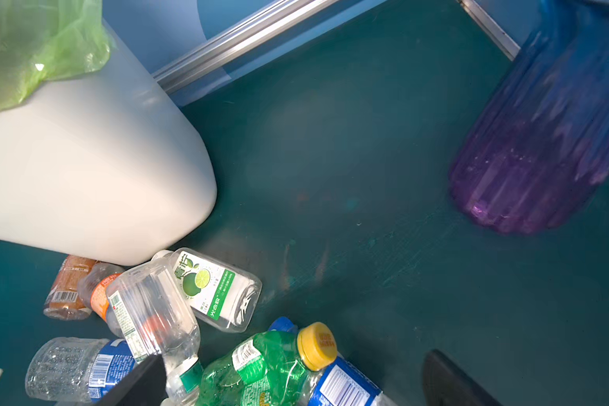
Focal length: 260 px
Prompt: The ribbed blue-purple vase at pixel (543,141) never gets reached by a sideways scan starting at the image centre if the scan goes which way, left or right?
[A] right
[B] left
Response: [B]

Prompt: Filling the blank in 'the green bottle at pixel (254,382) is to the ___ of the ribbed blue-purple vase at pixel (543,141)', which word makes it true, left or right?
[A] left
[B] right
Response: [A]

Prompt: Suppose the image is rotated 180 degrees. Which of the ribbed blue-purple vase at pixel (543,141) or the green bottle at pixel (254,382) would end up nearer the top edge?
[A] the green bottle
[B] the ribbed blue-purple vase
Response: [A]

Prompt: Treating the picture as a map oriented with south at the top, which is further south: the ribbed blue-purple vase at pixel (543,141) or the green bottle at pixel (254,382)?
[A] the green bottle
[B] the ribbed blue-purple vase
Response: [B]

